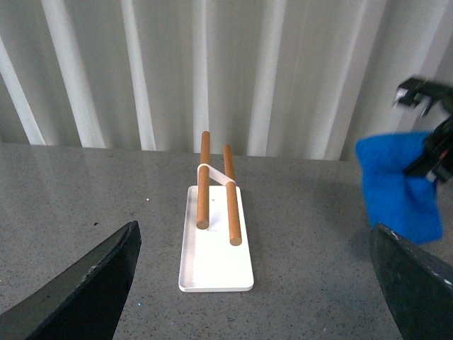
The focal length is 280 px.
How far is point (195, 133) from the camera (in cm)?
72.0
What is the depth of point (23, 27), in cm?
60.4
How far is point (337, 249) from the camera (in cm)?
47.2
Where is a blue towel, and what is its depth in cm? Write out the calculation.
Location: (400, 201)
Opposite edges: (364, 195), (436, 183)
Size in the image = √((436 − 364)² + (195 − 183)²) = 73 px
Physical size ≈ 9.7 cm
Distance from the camera = focal length × physical size / size in the image = 280 × 9.7 / 73 = 37.2 cm
